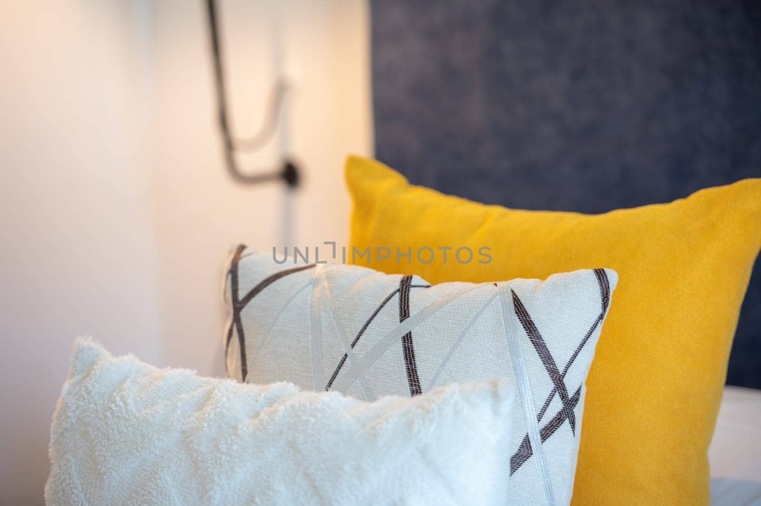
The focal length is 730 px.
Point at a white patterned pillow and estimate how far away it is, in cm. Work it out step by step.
Position in the image: (269, 442)
Edge pixels: (53, 431), (505, 450)
Apparent size = √((505 − 53)² + (450 − 431)²) = 452 px
Real size ≈ 44.0 cm
Depth = focal length × real size / apparent size = 730 × 44.0 / 452 = 71.1 cm
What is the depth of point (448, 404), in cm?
66.5
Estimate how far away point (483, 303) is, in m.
0.843
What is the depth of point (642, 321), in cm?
95.8
